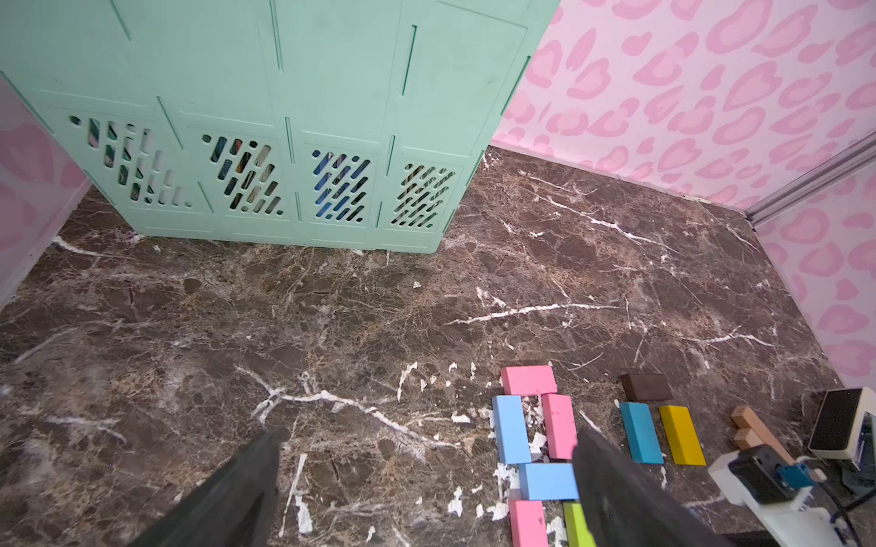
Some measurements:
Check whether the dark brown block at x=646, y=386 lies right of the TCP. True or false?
True.

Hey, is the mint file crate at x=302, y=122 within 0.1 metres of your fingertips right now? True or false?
False.

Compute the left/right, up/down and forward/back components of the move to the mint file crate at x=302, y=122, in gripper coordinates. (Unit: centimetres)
Left by 9.5 centimetres, up by 7.8 centimetres, forward by 19.4 centimetres.

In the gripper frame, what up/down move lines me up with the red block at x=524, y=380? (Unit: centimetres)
Down by 16.9 centimetres.

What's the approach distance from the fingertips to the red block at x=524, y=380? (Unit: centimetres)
19.4 centimetres.

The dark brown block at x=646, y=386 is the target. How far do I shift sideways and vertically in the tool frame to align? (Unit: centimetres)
Right by 28.0 centimetres, down by 21.1 centimetres.

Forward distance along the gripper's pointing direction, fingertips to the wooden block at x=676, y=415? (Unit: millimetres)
199 millimetres.

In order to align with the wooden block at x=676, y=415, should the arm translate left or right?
Right.

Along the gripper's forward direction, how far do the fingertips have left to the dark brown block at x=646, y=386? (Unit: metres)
0.226 metres.

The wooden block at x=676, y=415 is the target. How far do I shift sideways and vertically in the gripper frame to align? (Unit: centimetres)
Right by 30.6 centimetres, down by 22.7 centimetres.

